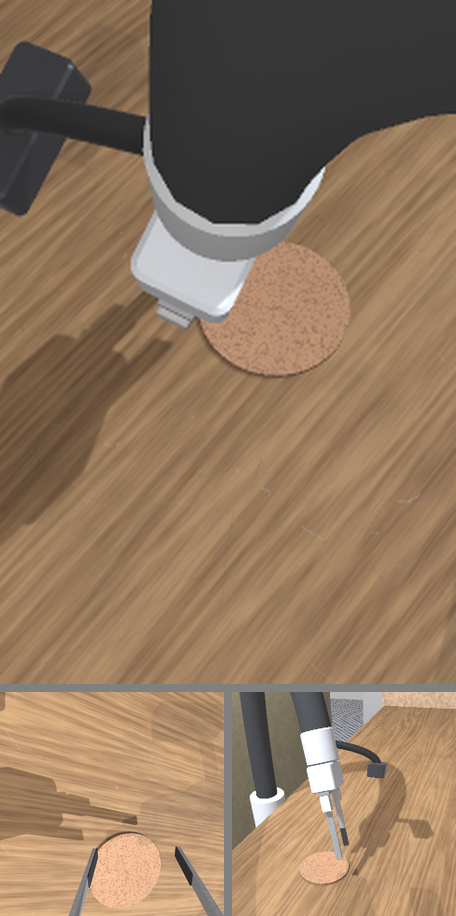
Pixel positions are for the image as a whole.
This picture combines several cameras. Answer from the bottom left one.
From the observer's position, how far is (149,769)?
0.184 meters

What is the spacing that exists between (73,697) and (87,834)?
0.148 meters

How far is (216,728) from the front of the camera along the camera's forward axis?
20.5 cm

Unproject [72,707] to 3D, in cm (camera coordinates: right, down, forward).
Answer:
(-4.0, -10.1, 15.9)

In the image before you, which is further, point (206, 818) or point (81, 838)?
point (206, 818)

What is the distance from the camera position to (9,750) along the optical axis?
14.9 centimetres

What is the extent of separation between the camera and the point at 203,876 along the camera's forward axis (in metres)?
0.219

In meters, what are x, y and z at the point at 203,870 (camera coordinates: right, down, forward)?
(0.143, 0.105, 0.218)

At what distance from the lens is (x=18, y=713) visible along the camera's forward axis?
0.488 ft

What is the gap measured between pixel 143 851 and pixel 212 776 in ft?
0.503

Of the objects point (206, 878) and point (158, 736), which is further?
point (206, 878)

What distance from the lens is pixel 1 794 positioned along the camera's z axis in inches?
5.93

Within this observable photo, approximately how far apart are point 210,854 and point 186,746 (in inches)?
6.70

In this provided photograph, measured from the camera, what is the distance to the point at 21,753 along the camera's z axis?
0.498 feet

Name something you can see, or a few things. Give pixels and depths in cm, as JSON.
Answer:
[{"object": "coaster", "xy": [125, 870], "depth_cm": 18.2}]

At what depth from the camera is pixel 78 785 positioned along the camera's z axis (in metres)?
0.166

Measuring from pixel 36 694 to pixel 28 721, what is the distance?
27mm
